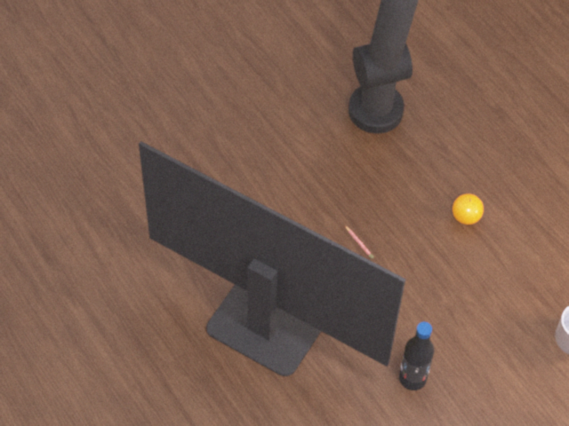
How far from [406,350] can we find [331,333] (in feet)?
0.52

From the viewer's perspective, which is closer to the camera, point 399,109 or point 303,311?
point 303,311

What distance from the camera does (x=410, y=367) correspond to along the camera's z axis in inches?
114.31

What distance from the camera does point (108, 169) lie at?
326.4cm

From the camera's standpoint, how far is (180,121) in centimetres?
334.1

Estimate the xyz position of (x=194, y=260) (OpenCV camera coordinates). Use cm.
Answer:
(-19.2, 10.1, 299.0)

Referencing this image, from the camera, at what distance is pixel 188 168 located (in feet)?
8.84

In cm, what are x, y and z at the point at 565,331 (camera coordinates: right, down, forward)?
(59.7, 25.2, 298.6)

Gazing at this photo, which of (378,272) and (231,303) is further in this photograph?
(231,303)

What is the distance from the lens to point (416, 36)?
11.453ft

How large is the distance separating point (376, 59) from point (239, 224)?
1.968 feet

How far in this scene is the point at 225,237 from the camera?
282.7cm

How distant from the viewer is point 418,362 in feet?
9.42

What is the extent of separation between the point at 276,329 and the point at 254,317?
87mm

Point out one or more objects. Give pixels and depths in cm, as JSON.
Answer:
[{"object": "monitor", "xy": [272, 268], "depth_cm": 281.5}]

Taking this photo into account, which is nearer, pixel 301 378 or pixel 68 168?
pixel 301 378

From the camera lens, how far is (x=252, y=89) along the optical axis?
11.138 feet

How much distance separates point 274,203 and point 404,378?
533 mm
